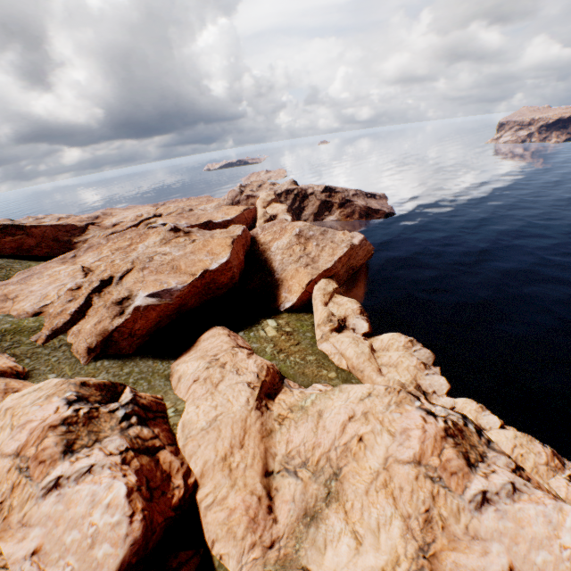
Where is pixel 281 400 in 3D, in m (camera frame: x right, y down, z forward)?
(-0.37, 10.60, 26.41)

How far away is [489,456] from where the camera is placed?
747 inches

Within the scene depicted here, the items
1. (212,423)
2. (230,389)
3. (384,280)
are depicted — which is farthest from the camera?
(384,280)

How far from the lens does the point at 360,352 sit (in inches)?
1326

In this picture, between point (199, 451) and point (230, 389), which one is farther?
point (230, 389)

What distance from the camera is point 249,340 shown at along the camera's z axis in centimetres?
3866

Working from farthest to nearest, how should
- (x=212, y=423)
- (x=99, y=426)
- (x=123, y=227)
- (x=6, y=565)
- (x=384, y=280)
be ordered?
(x=123, y=227) → (x=384, y=280) → (x=212, y=423) → (x=99, y=426) → (x=6, y=565)

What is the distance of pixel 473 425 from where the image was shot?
70.0 ft

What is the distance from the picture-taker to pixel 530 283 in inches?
1877

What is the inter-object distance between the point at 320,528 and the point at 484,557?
8.90 m

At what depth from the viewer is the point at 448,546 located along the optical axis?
16.0 meters

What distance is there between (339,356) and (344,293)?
60.1 feet

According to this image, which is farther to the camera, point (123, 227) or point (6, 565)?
point (123, 227)

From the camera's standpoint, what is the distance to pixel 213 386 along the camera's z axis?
26875 mm

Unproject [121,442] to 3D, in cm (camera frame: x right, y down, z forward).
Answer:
(-1088, 1046, 1897)

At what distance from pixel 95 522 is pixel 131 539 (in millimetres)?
2340

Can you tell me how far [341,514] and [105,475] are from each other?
1437 cm

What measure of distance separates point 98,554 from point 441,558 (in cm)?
1823

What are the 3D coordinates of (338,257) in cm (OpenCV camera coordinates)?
(935, -495, 5028)

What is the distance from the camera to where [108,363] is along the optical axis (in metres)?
32.3

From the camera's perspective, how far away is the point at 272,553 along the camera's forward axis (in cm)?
1706

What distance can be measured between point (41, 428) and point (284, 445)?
656 inches

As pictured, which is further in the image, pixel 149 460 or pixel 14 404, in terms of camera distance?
pixel 14 404
